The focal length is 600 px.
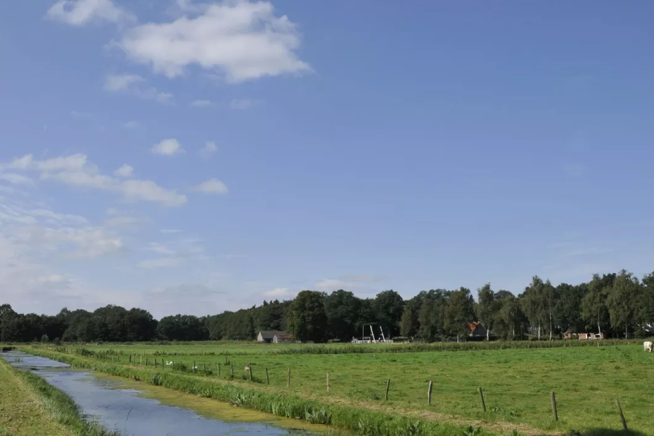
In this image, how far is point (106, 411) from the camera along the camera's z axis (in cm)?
3245

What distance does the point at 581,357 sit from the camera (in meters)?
64.2

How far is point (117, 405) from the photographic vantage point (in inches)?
1389

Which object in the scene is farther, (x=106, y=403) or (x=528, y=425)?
(x=106, y=403)

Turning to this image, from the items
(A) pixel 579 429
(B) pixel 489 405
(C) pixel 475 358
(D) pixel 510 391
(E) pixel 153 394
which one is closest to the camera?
(A) pixel 579 429

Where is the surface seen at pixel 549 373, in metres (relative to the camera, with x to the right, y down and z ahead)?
(16.58, 11.56, 45.45)

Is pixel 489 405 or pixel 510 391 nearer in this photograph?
pixel 489 405

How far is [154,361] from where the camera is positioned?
6788 cm

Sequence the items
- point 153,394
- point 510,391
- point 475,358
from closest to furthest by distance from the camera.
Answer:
point 510,391 → point 153,394 → point 475,358

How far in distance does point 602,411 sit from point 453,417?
6.85 meters

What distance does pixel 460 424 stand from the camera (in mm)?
22931

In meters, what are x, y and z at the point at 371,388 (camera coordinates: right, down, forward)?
(2.75, 10.55, 37.48)

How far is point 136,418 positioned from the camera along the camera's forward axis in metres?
30.2

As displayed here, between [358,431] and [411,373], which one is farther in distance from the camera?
[411,373]

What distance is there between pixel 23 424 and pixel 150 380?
1163 inches

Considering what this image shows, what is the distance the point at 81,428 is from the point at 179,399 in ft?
57.8

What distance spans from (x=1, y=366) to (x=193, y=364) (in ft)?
76.9

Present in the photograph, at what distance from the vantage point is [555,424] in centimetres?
2236

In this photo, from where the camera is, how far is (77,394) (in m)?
40.8

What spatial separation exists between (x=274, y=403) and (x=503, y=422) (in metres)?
12.8

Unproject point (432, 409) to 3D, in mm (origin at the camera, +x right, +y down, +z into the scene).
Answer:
(4639, 8456, 26876)

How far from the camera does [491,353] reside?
78.9 m

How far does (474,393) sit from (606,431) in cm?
1319
